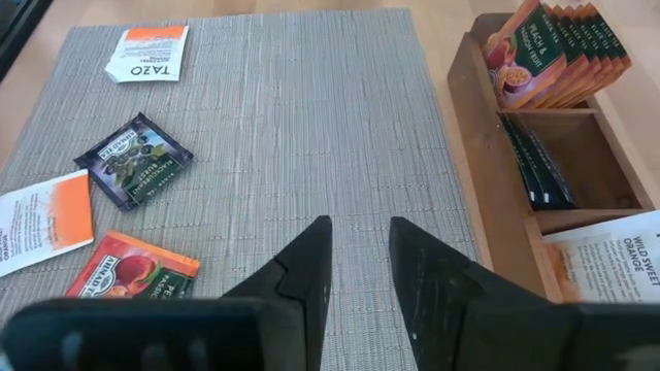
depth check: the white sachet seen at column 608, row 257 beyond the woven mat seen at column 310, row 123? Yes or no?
No
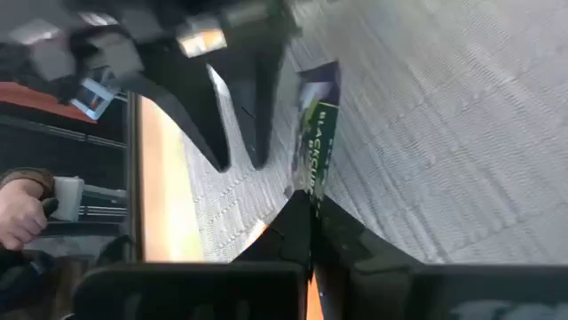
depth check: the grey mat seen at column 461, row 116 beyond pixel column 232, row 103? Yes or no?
No
